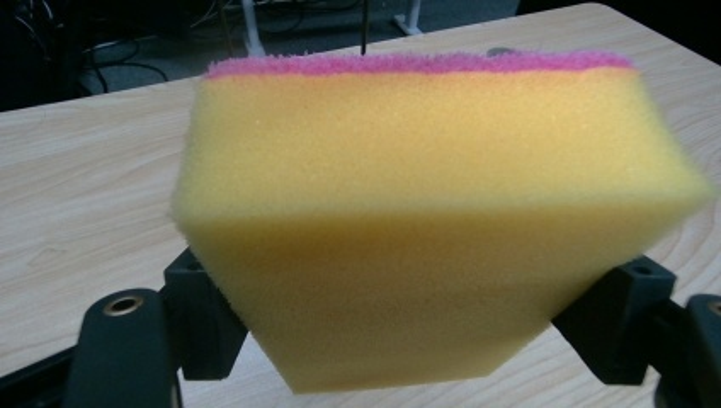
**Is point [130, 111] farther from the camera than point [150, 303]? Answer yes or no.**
Yes

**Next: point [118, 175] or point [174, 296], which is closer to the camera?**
Point [174, 296]

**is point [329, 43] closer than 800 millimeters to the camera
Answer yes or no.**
No

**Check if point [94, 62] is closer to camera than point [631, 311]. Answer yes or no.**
No

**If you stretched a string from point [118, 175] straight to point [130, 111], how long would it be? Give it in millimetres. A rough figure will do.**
84 millimeters

